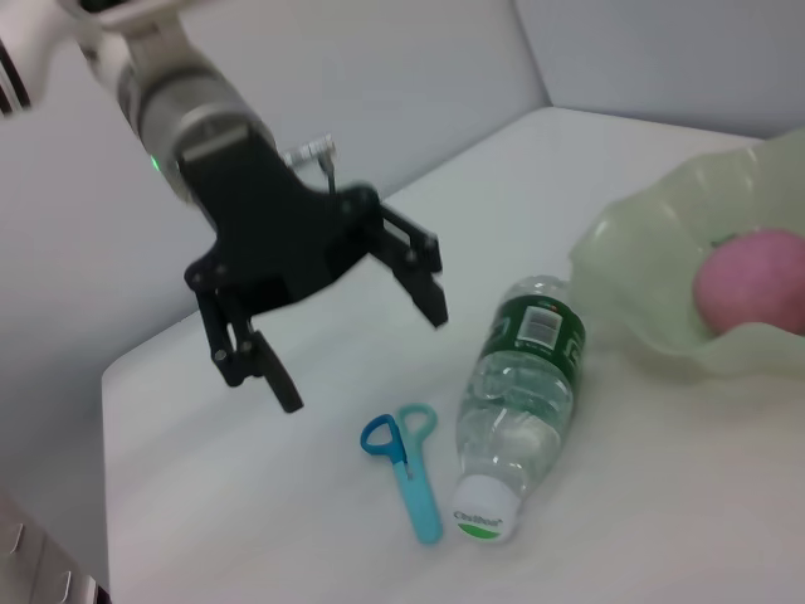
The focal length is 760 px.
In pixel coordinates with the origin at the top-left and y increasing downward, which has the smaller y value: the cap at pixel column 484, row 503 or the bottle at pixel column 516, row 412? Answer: The bottle.
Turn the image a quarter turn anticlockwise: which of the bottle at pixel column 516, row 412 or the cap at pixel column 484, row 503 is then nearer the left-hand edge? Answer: The bottle.
